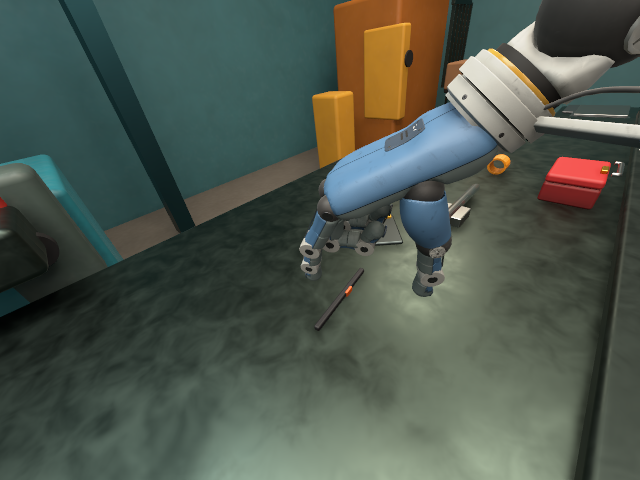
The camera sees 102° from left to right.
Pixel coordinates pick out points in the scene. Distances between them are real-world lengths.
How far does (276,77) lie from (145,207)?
247.8cm

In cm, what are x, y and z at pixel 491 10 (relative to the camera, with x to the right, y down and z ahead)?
(254.7, -340.9, 383.0)

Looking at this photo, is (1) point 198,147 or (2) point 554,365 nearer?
(2) point 554,365

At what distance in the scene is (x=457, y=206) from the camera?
0.775m

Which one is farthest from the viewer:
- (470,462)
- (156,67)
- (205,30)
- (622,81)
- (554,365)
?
(622,81)

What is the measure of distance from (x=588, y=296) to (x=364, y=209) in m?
0.578

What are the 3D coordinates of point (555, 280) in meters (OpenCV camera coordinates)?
(0.510, 0.088, 0.559)

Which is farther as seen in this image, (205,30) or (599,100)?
(599,100)

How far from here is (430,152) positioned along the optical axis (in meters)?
0.219

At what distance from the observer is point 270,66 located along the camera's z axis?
353.8 cm

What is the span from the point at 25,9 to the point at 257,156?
2.364 metres

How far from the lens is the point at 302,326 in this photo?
1.748 feet

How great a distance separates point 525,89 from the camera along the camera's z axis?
0.183 metres

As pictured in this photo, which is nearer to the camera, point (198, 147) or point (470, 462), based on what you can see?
point (470, 462)

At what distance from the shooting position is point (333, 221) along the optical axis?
27.7cm

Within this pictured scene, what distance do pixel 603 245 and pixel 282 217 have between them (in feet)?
2.885

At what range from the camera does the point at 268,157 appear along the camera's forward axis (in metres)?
4.007

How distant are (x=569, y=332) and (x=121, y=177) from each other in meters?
3.590

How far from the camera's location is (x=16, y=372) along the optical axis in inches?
20.36

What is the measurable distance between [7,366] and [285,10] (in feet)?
14.426

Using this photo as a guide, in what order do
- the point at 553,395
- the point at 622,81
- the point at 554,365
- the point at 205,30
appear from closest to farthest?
the point at 553,395 → the point at 554,365 → the point at 205,30 → the point at 622,81

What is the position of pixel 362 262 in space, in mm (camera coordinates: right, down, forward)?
(111, 59, 675)

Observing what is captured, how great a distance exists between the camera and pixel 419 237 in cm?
26.1
